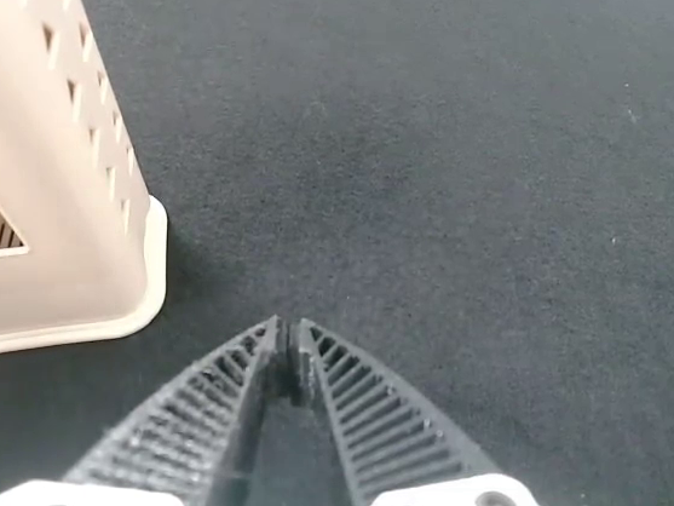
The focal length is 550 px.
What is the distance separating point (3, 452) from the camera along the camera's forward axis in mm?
182

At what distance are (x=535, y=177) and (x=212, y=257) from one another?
15.0 cm

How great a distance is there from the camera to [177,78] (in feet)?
0.968

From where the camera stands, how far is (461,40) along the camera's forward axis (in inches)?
12.39

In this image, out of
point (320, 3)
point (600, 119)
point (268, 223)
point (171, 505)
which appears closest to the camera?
point (171, 505)

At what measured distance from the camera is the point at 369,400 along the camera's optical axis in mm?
104

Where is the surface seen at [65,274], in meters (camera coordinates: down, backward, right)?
(0.007, -0.169, -0.084)

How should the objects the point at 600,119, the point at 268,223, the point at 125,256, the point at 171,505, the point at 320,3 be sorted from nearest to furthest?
the point at 171,505, the point at 125,256, the point at 268,223, the point at 600,119, the point at 320,3

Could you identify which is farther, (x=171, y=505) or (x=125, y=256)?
(x=125, y=256)

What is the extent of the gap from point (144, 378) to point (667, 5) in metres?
0.360

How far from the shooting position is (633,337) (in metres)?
0.208

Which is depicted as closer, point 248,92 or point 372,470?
point 372,470

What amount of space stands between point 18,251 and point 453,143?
192mm

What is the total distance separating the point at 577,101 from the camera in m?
0.285

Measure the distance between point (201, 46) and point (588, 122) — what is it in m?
0.212

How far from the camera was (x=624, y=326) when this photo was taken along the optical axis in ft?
0.690

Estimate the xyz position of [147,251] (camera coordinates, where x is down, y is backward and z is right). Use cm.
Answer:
(-0.1, -21.0, -7.3)

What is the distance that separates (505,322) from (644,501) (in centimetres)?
7.0

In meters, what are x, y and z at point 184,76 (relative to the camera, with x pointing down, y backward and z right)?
(-0.096, -0.296, -0.083)

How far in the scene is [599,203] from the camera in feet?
0.803

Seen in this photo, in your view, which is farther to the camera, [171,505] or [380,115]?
[380,115]

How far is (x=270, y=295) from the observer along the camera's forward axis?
0.709 ft

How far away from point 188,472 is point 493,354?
0.462ft
